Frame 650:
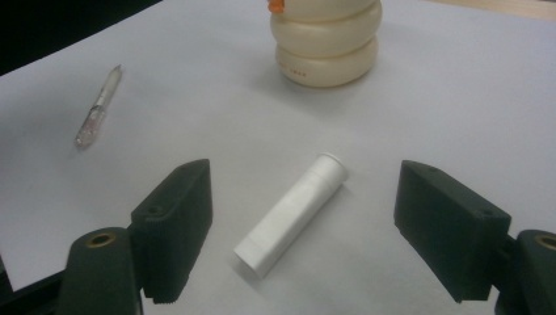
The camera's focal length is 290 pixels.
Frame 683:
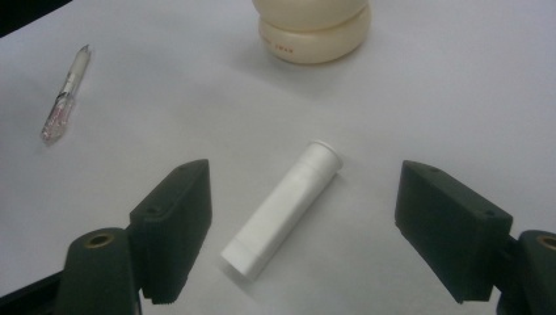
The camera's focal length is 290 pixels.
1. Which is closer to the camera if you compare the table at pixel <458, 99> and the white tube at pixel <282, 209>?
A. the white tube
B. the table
A.
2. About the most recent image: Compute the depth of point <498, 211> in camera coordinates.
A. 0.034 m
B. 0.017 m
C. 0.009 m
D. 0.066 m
D.
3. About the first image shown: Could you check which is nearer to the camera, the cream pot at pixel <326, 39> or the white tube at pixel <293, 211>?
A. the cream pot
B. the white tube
B.
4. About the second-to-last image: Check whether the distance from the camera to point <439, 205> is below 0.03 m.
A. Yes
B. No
B.
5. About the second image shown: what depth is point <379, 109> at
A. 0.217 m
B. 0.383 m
A.
